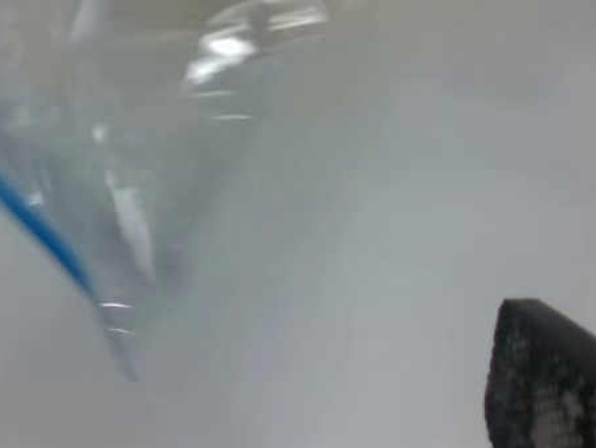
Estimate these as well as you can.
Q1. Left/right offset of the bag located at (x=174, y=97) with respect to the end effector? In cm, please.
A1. left by 1.2 cm

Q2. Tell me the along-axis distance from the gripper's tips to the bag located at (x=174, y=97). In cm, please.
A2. 18.5 cm

